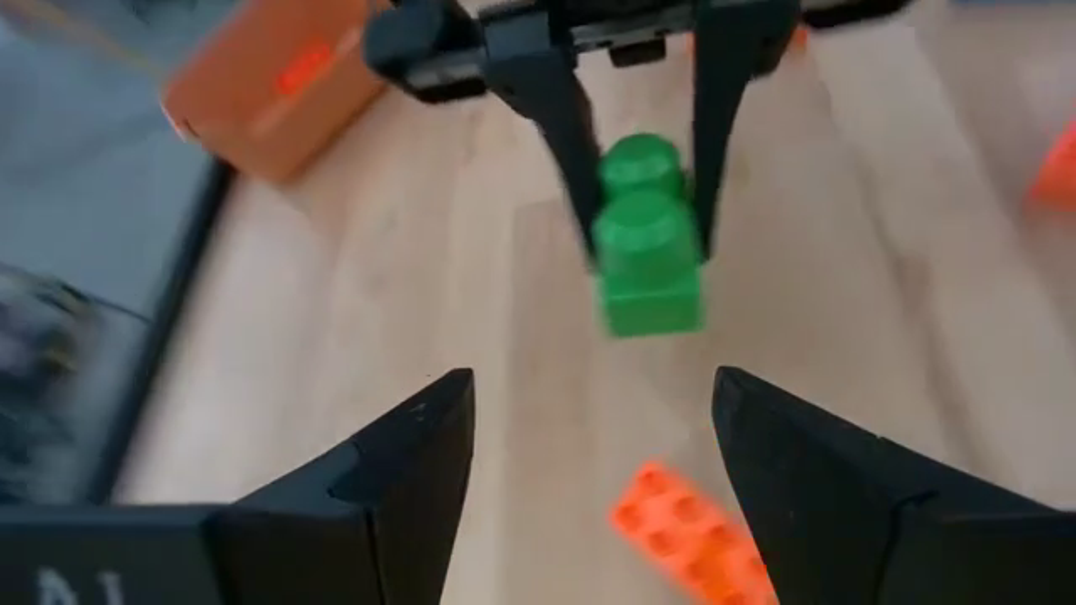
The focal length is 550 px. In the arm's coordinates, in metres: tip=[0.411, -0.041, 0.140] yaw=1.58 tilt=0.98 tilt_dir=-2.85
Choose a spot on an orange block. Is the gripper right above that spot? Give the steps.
Orange block: pixel (669, 521)
Spot straight below the gripper: (695, 519)
Gap right in the picture ≈ -0.009 m
Gap up in the picture ≈ 0.000 m
Picture right, in the arm's axes = (cos(yaw), sin(yaw)) = (cos(1.58), sin(1.58)) = (-0.009, 1.000)
Picture up, in the arm's axes = (-sin(yaw), cos(yaw)) = (-1.000, -0.009)
Move = gap right × picture right + gap up × picture up = -0.009 × (-0.009, 1.000) + 0.000 × (-1.000, -0.009) = (0.000, -0.009) m
New position = tip + move = (0.411, -0.041) + (0.000, -0.009) = (0.411, -0.050) m
Length of the move = √(0.000² + (-0.009)²) = 0.009 m
Lined up (within 0.02 m)? 0.009 < 0.02, so yes
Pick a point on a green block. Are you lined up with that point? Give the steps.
Green block: pixel (644, 226)
Spot straight below the gripper: (695, 519)
Gap right in the picture ≈ 0.013 m (measured parallel to the ground, though from here the point appears left of the landing spot)
Gap up in the picture ≈ 0.057 m
Picture right, in the arm's axes = (cos(yaw), sin(yaw)) = (cos(1.58), sin(1.58)) = (-0.009, 1.000)
Picture up, in the arm's axes = (-sin(yaw), cos(yaw)) = (-1.000, -0.009)
Move = gap right × picture right + gap up × picture up = 0.013 × (-0.009, 1.000) + 0.057 × (-1.000, -0.009) = (-0.057, 0.012) m
New position = tip + move = (0.411, -0.041) + (-0.057, 0.012) = (0.354, -0.029) m
Length of the move = √((-0.057)² + 0.012²) = 0.058 m
Lined up (within 0.02 m)? 0.058 ≥ 0.02, so no
